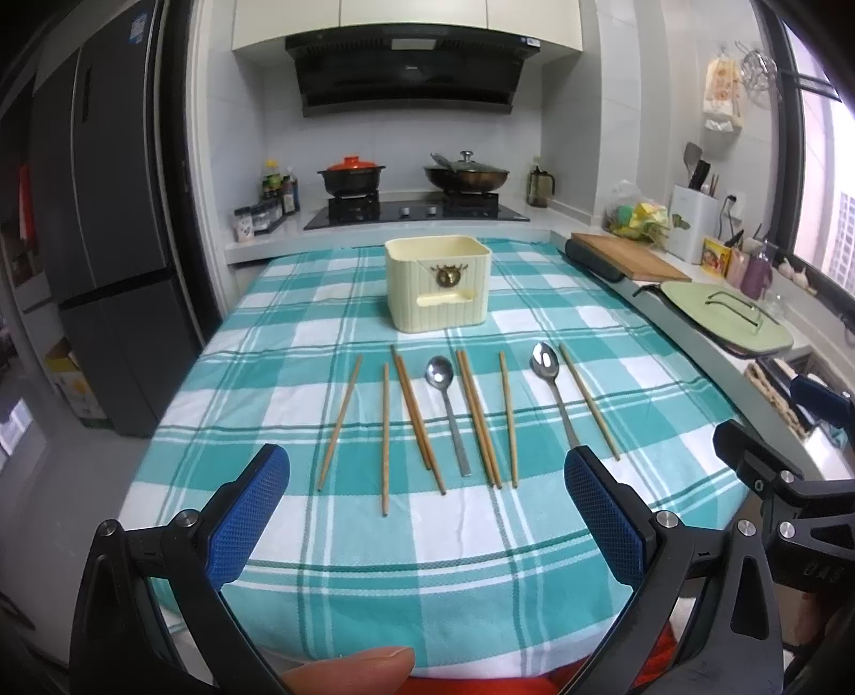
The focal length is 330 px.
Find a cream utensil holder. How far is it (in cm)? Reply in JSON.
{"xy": [437, 278], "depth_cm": 48.5}
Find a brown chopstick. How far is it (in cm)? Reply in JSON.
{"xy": [331, 447], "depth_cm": 33.2}
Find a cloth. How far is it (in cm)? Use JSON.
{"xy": [494, 582], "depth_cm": 21.4}
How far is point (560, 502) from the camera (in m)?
0.274
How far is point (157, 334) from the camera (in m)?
0.877
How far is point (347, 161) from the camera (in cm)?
99.9
